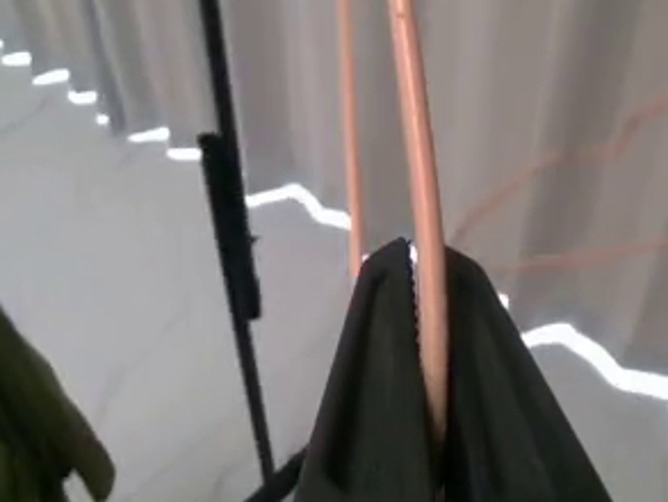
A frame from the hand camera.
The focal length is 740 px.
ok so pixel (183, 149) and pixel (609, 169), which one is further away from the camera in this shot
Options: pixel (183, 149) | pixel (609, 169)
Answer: pixel (183, 149)
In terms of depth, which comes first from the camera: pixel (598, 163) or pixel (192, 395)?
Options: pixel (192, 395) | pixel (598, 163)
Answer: pixel (598, 163)
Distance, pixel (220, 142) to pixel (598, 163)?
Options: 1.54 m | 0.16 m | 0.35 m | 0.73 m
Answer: 0.73 m
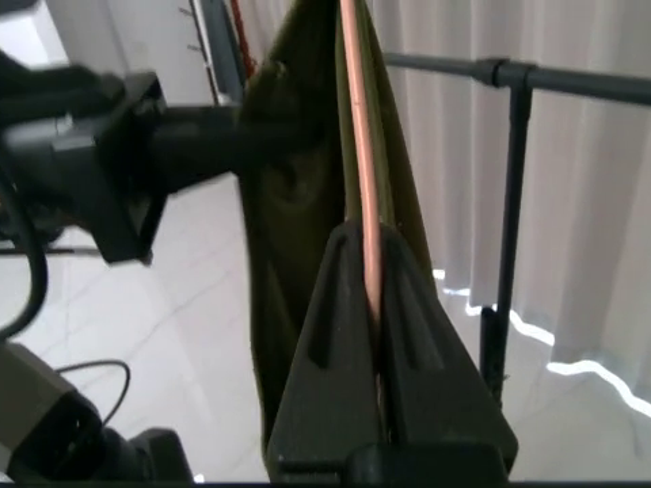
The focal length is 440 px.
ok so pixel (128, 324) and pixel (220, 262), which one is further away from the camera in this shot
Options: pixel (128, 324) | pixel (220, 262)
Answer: pixel (220, 262)
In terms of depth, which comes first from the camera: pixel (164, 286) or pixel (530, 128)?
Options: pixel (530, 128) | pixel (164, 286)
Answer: pixel (530, 128)
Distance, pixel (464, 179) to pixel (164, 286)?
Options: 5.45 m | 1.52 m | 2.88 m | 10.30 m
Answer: 1.52 m
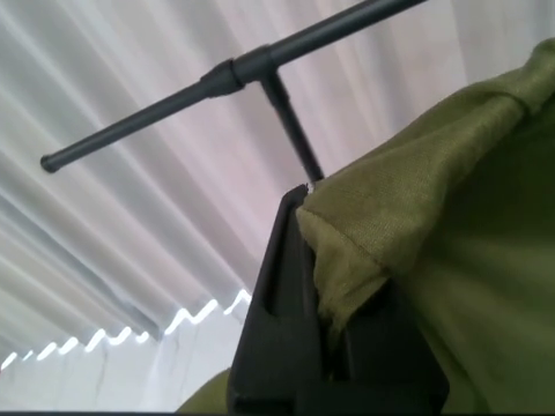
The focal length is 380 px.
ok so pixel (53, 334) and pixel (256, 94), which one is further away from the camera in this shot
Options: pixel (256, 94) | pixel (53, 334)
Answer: pixel (53, 334)
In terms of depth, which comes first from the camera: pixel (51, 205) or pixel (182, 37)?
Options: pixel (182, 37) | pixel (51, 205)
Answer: pixel (182, 37)
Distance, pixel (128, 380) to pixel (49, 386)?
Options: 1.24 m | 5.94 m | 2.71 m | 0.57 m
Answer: 0.57 m
